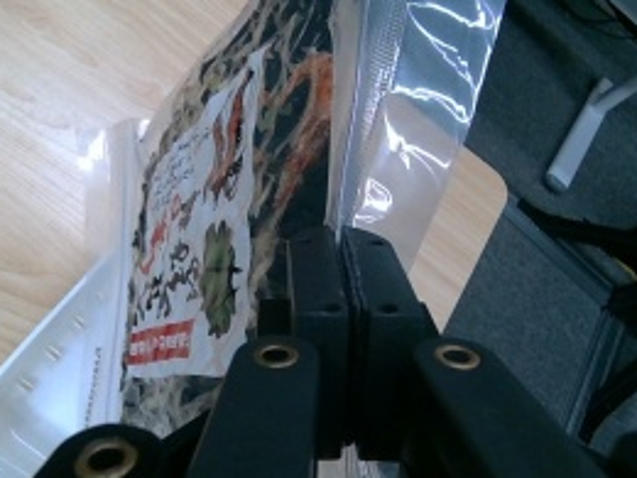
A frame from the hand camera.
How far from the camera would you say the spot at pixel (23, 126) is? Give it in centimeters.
approximately 38.5 cm
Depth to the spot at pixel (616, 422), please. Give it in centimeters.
approximately 120.9 cm
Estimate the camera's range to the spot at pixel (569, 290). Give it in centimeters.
approximately 128.1 cm
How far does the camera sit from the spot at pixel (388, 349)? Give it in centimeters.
approximately 8.0 cm
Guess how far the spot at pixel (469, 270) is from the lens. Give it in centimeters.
approximately 47.7 cm
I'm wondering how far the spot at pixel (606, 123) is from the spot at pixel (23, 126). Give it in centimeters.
approximately 157.2 cm
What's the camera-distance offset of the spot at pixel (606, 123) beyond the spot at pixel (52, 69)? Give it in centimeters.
approximately 114.1 cm
